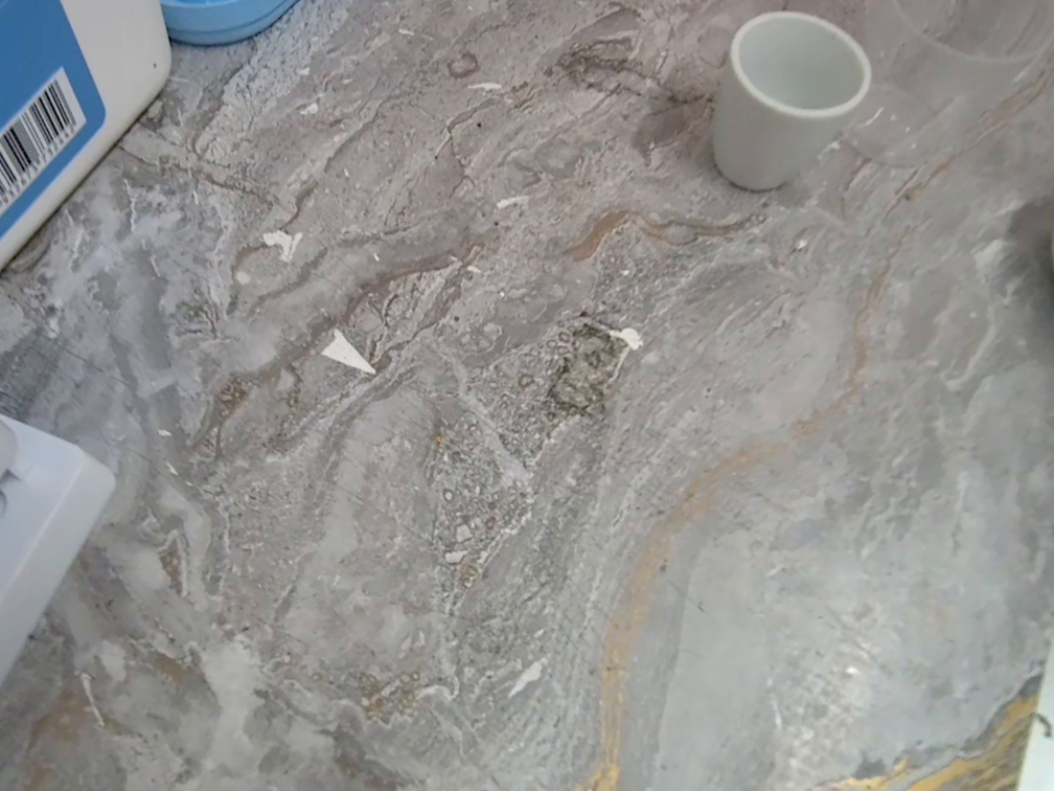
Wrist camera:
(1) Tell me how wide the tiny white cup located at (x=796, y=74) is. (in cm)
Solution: 4.0 cm.
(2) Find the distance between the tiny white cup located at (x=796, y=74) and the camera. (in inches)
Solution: 9.7 in.
